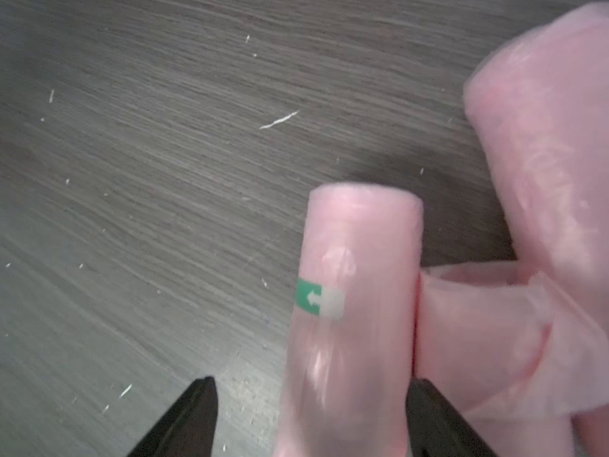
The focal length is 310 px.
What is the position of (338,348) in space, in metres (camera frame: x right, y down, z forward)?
(0.012, 0.038, 0.106)

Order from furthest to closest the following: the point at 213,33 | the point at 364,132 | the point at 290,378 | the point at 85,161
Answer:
the point at 85,161
the point at 213,33
the point at 364,132
the point at 290,378

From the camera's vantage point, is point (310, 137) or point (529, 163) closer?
point (529, 163)

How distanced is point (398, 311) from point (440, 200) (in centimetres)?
6.4

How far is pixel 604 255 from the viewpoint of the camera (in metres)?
0.089

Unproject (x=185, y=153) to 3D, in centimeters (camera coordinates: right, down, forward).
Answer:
(-7.3, -4.3, 19.3)

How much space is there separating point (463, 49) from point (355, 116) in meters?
0.061

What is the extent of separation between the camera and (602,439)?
0.298 ft

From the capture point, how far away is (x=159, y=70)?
0.206 metres

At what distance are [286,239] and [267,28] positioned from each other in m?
0.120

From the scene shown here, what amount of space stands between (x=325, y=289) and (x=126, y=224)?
154mm

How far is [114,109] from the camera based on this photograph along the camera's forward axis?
21.5cm

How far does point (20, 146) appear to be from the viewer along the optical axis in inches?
9.50

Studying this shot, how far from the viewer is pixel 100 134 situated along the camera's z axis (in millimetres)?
217

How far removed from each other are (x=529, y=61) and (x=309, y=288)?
0.105 meters

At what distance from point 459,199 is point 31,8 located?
1.151 feet

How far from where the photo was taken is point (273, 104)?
0.582 ft

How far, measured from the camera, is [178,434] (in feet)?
0.236

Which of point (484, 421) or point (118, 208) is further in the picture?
point (118, 208)

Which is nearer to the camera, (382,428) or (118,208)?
(382,428)

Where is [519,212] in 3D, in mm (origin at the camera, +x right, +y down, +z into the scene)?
(78, -5, 108)

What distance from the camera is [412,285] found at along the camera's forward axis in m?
0.110

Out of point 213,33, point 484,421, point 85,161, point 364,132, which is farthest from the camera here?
point 85,161
